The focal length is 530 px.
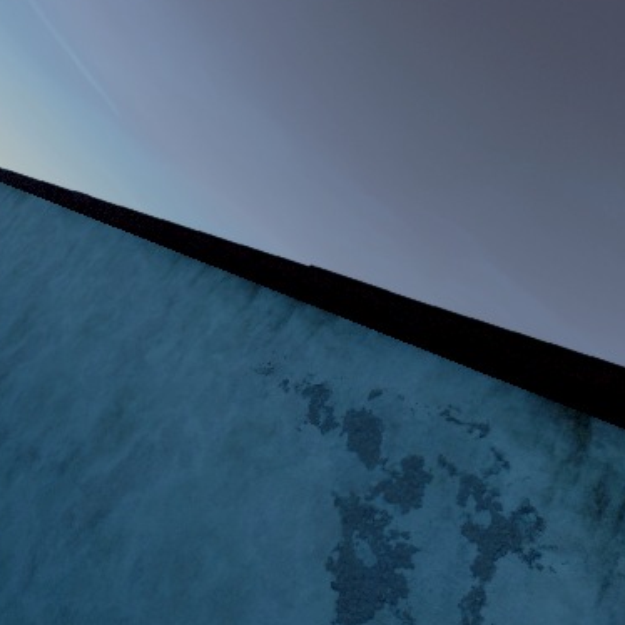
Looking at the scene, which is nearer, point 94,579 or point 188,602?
point 188,602

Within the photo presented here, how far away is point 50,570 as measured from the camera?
3.68 metres

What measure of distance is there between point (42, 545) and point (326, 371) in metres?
2.35

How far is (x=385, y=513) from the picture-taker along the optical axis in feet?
9.58

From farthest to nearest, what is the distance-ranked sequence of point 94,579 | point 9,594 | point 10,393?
point 10,393 → point 9,594 → point 94,579

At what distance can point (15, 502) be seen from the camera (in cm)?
422

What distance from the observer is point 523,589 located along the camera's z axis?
8.18 ft

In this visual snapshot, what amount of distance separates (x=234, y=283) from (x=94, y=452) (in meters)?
1.71

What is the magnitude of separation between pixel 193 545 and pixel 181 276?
8.08ft

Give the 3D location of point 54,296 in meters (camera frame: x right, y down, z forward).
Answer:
(-2.97, -0.18, 5.94)

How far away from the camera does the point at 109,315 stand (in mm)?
5185

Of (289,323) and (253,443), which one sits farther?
(289,323)

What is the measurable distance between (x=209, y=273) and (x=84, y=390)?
4.89ft

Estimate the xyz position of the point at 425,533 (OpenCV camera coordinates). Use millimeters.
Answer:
(527, 1044, 2785)

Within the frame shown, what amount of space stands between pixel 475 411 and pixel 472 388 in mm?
137

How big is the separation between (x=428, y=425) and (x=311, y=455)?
711 millimetres

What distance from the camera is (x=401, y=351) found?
3.43 meters

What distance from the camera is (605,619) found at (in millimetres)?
2329

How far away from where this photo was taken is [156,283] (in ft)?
16.8

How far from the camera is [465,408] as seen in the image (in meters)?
3.04

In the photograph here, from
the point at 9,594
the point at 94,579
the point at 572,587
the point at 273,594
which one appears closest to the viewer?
the point at 572,587

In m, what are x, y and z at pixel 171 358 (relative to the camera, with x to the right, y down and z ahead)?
(-1.16, 0.37, 4.38)

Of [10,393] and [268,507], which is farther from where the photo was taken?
[10,393]
